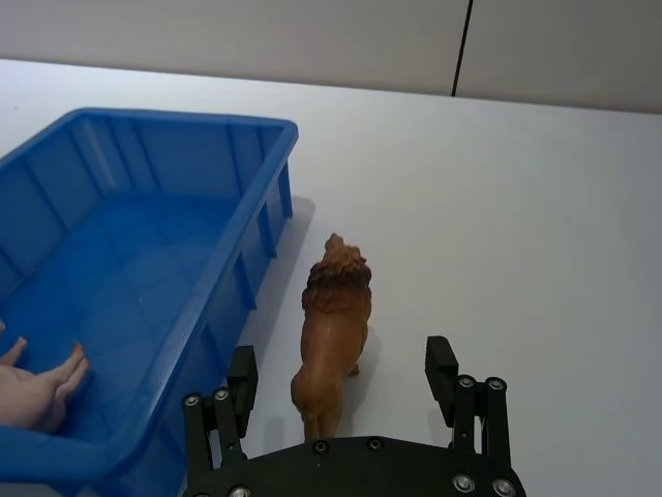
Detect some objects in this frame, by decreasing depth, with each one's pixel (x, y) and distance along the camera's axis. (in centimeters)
blue plastic bin: [147, 240], 30.0 cm
brown lion figurine: [336, 299], 18.7 cm
pink animal figurine: [30, 401], 18.2 cm

